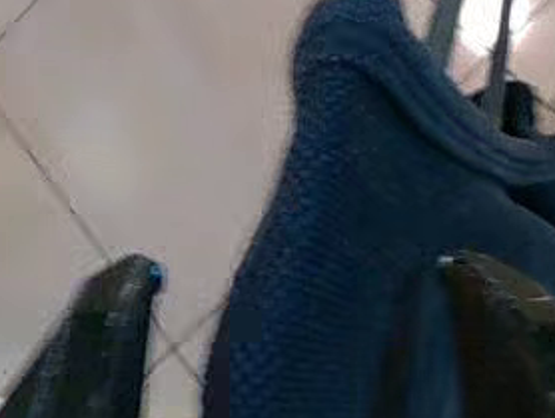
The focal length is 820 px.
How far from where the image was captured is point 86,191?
1.076 meters

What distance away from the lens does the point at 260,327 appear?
0.280 feet

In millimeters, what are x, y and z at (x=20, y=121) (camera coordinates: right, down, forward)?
(-363, -124, 1119)

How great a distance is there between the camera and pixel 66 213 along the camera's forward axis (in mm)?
1075

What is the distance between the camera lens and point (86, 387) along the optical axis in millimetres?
78

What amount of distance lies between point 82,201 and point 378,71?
1016mm

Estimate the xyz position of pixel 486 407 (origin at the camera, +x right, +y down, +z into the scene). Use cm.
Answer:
(2.2, 2.1, 8.8)

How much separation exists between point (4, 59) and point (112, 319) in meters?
1.146

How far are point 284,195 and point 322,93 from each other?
0.013 metres

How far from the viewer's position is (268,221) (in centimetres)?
9.1

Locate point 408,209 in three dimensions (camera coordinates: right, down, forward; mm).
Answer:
(17, 0, 108)

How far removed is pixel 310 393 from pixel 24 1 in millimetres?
1171

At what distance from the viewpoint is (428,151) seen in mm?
119

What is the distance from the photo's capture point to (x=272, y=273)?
8.8 cm

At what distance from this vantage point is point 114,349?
82 millimetres

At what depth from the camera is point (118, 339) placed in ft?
0.274
